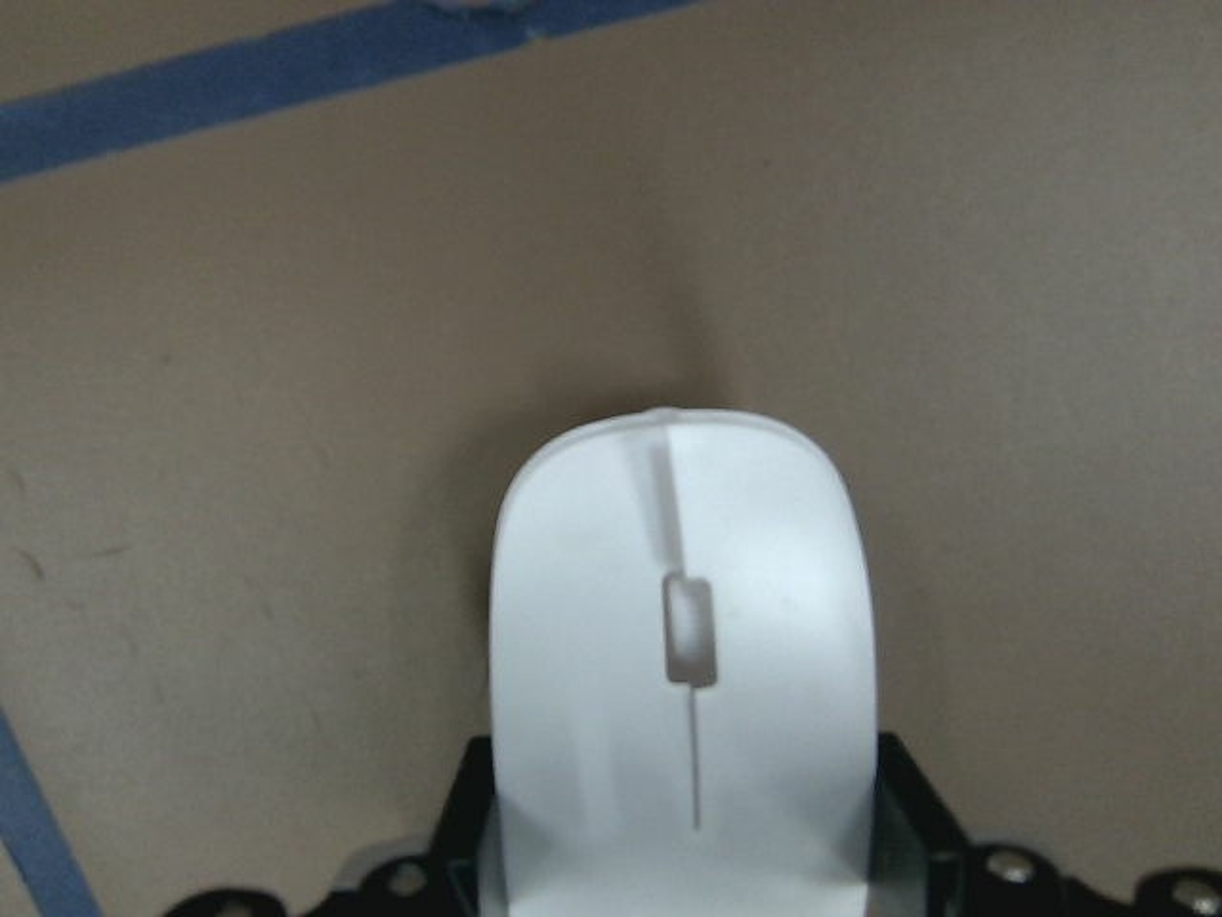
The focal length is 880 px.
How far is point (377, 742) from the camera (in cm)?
15.3
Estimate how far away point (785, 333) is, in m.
0.14
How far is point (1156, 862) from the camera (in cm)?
17.5
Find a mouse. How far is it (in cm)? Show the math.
Pixel: (680, 631)
Opposite edges: (491, 662), (873, 662)
Size in the image = 873 - 491 = 382 px
Real size ≈ 5.7 cm
Depth = focal length · real size / size in the image = 880 · 5.7 / 382 = 13.1 cm
